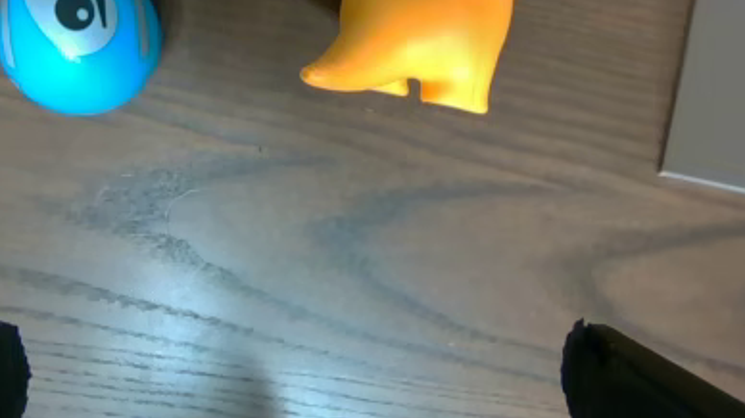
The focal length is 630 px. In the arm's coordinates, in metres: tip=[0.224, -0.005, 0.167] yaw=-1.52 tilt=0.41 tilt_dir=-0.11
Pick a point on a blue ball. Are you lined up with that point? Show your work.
Blue ball: at (79, 33)
Spot straight below the gripper: (259, 192)
Gap right in the image ≈ -0.061 m
Gap up in the image ≈ 0.062 m
Image right, in the arm's axes = (cos(yaw), sin(yaw)) = (cos(-1.52), sin(-1.52)) = (0.051, -0.999)
Image up, in the arm's axes = (-sin(yaw), cos(yaw)) = (0.999, 0.051)
Move = gap right * image right + gap up * image up = -0.061 * (0.051, -0.999) + 0.062 * (0.999, 0.051) = (0.059, 0.064) m
Target = tip + move = (0.224, -0.005) + (0.059, 0.064) = (0.283, 0.059) m
Distance to move = sqrt(0.059^2 + 0.064^2) = 0.087 m
Lined up (within 0.02 m)? 0.087 >= 0.02, so no
